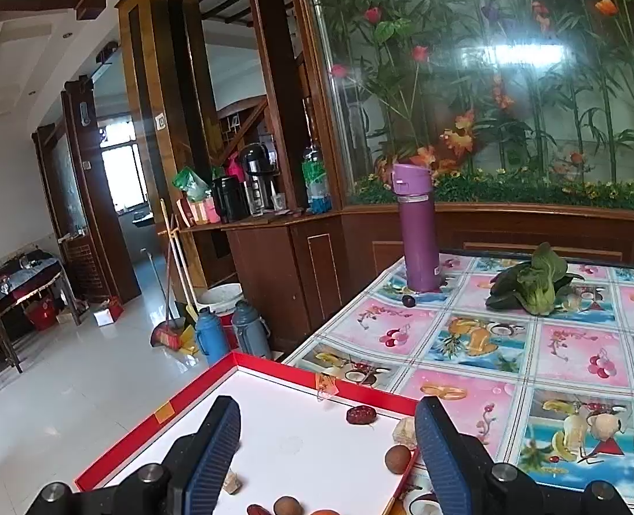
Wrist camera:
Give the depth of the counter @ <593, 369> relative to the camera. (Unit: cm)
Its depth is about 31.3 cm.

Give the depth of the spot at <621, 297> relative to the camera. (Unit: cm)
Its depth is about 42.8 cm.

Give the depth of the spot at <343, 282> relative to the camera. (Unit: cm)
Its depth is about 170.8 cm.

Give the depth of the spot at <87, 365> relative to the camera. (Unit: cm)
Its depth is about 212.8 cm.

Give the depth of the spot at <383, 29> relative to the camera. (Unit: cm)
Its depth is about 127.0 cm.

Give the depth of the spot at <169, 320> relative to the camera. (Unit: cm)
Its depth is about 229.2 cm.

